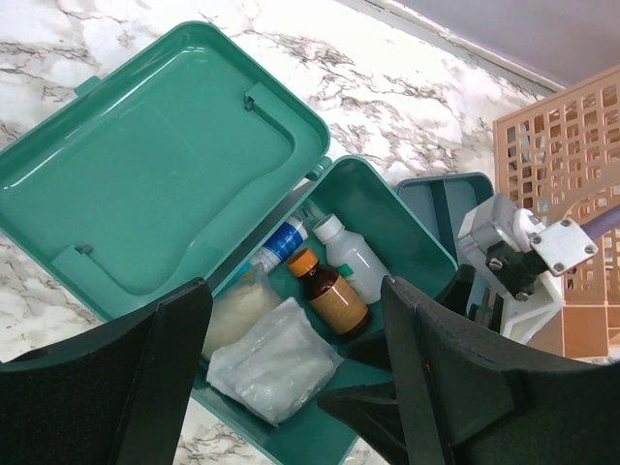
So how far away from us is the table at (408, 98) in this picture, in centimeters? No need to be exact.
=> About 49cm
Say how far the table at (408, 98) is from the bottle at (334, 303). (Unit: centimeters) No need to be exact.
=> About 29cm
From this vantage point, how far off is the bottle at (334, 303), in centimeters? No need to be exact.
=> About 37cm
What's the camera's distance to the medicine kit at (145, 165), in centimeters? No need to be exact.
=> About 29cm
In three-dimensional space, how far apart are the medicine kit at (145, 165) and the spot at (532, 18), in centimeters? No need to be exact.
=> About 52cm
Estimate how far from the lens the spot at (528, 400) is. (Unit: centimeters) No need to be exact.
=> About 5cm
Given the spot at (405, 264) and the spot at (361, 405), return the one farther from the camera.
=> The spot at (405, 264)
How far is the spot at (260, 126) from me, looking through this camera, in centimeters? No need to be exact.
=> About 32cm
